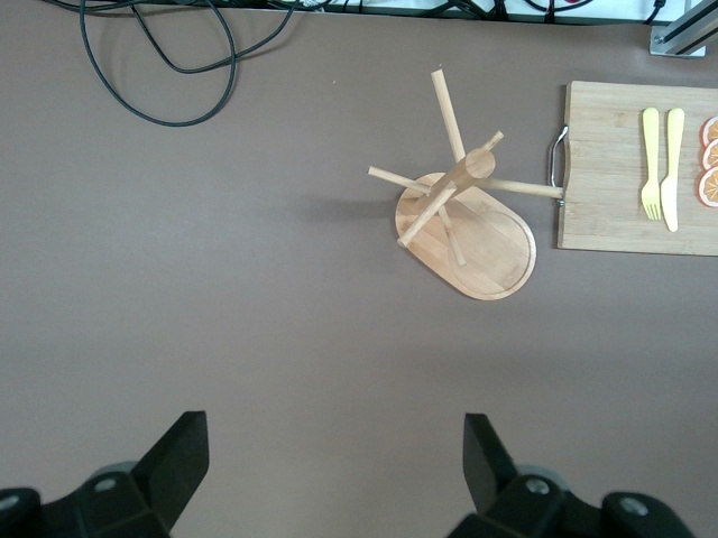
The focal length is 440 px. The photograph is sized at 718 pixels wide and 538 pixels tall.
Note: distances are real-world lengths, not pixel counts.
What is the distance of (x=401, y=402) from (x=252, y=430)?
8.74 inches

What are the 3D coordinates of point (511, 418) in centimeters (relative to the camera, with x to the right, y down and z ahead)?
(22.1, 21.6, 64.5)

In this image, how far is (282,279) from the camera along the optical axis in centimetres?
63.3

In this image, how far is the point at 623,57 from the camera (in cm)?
63.3

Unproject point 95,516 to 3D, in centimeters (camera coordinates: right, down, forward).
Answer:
(-5.7, 5.2, 9.3)

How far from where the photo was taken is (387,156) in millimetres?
632

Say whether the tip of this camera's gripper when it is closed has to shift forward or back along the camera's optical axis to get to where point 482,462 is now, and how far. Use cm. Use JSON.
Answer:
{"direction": "back", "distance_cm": 4.0}

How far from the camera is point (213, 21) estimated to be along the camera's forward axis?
2.039 ft

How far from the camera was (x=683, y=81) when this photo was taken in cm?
63.4

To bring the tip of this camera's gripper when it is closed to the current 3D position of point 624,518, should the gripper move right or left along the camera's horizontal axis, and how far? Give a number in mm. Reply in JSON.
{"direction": "right", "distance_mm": 66}

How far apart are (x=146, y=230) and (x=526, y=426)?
63.0cm

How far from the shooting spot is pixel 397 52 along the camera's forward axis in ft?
2.06

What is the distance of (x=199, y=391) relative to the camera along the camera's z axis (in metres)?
0.64

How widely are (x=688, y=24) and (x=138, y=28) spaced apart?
2.497ft

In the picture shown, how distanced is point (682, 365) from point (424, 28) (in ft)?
2.07

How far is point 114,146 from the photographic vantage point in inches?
24.55

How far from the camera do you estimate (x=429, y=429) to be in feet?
2.11

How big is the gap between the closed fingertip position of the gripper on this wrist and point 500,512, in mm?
83

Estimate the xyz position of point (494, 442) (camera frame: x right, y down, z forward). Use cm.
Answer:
(3.9, 5.0, 12.8)

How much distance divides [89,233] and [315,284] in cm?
33.7

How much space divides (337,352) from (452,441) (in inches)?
8.55

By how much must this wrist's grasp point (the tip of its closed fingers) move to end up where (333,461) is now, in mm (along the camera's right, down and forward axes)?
(-32, 215, 477)
